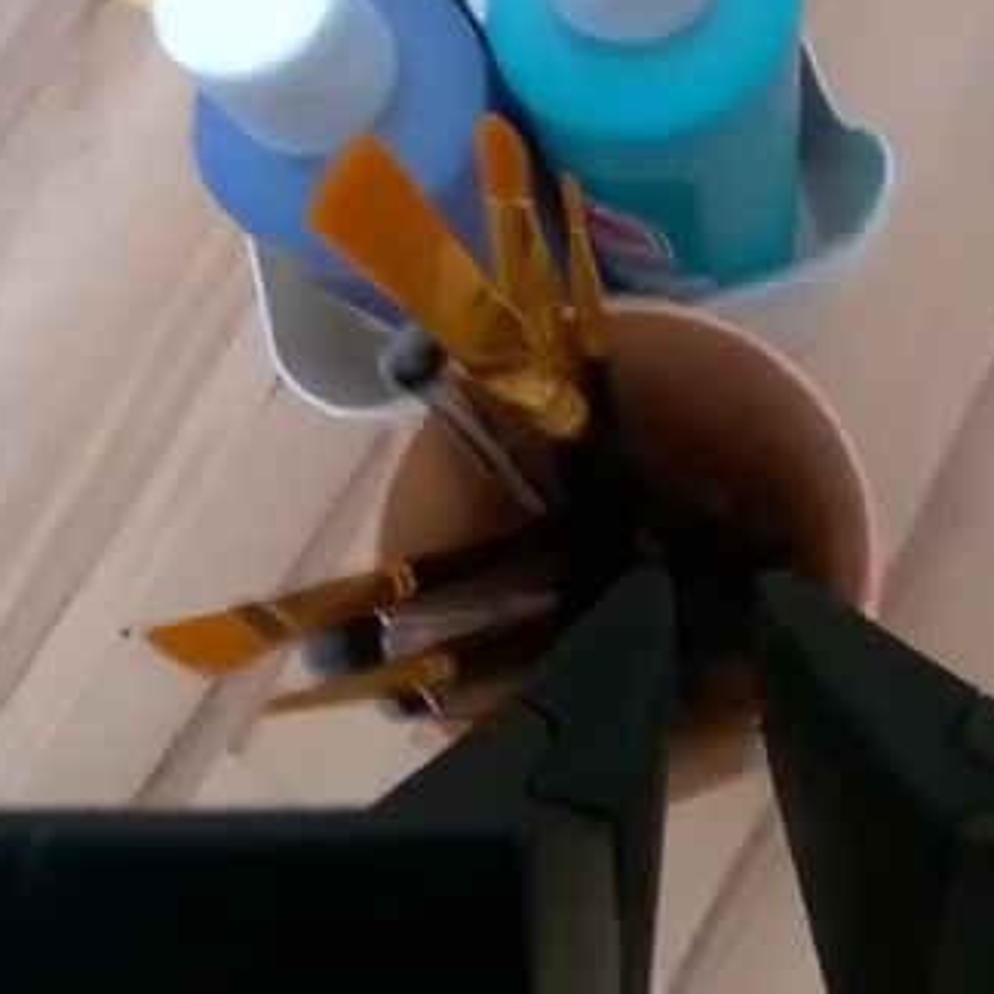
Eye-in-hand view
(1) In the left-right direction, how far is the brushes near (455, 277) from the fingers?
1: 3.1 centimetres to the left
2: 3.1 centimetres to the right
Solution: 1: 3.1 centimetres to the left
(2) camera image wise should i go up or down to be aiming at the brushes near (455, 277)
1: up
2: down
Solution: 1: up
(3) how far ahead along the gripper direction is the brushes near (455, 277)
1: 0.8 centimetres
2: 1.4 centimetres
3: 2.5 centimetres
4: 0.5 centimetres
Solution: 3: 2.5 centimetres
(4) How far should the end effector advance along its axis to be level with the tan cup near (682, 516)?
1: 15.5 centimetres
2: 27.4 centimetres
3: 8.8 centimetres
4: 5.0 centimetres
Solution: 4: 5.0 centimetres
